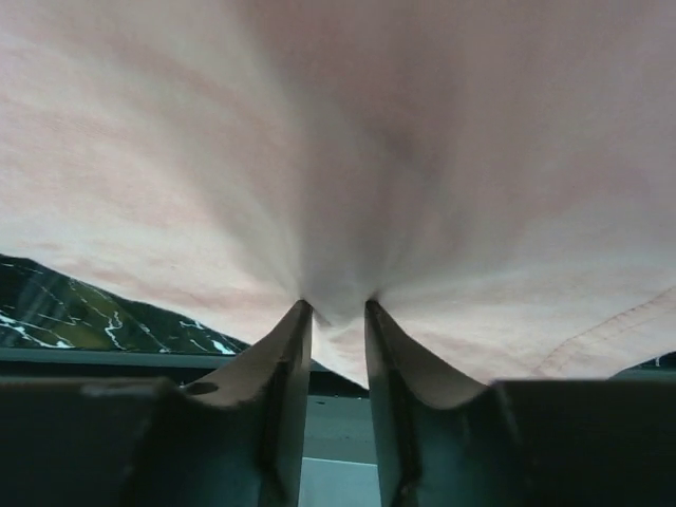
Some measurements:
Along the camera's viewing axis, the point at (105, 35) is 0.079 metres out.
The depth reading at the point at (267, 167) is 0.102 metres.
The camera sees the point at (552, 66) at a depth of 0.077 metres.
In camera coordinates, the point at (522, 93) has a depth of 0.081 metres.
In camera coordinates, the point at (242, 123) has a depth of 0.092 metres.
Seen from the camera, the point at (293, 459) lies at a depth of 0.095 metres.
